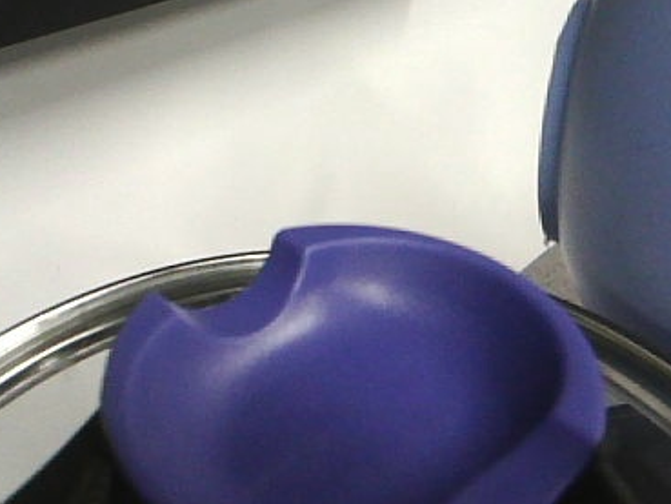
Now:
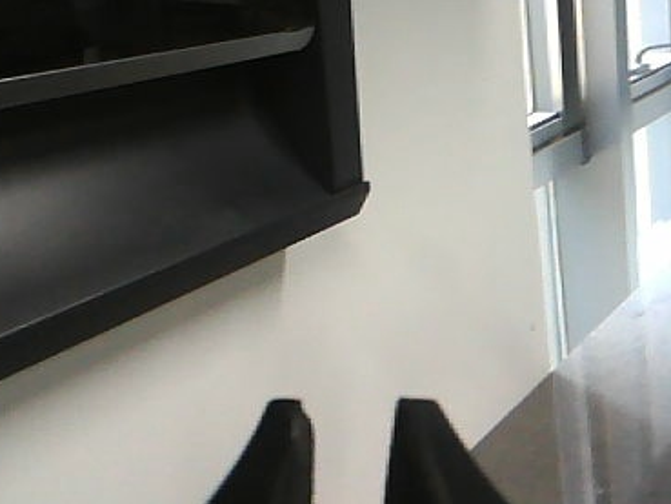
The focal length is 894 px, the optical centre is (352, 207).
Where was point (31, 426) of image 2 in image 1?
[123, 117]
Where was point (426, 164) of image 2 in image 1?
out of view
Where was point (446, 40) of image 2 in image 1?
out of view
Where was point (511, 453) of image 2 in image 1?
hidden
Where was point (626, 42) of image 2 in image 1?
out of view
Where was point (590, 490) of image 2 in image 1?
out of view
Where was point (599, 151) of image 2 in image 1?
out of view
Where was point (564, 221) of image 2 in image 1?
hidden
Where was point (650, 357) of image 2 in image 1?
out of view
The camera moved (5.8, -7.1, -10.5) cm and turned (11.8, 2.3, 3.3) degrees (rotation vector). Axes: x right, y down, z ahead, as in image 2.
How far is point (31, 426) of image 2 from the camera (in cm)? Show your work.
Same point in image 1: (123, 117)
Lens distortion: small
With the camera's turn undone = (123, 117) rotated by (-11.8, -2.3, -3.3) degrees = (84, 316)
Disparity in y = 316 - 426 = -110 px
Pixels from centre = 316 - 207 = 109 px
Depth = (focal length · move down - pixels from centre · move ahead) / disparity = (894 · (-7.1) - 109 · (-10.5)) / (-110) = (-6347.4 - (-1144.5)) / (-110) = -5202.9 / (-110) = 47.3 cm
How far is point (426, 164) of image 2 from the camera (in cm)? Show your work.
Same point in image 1: out of view, so can't triangulate
Depth ≈ 74.7 cm
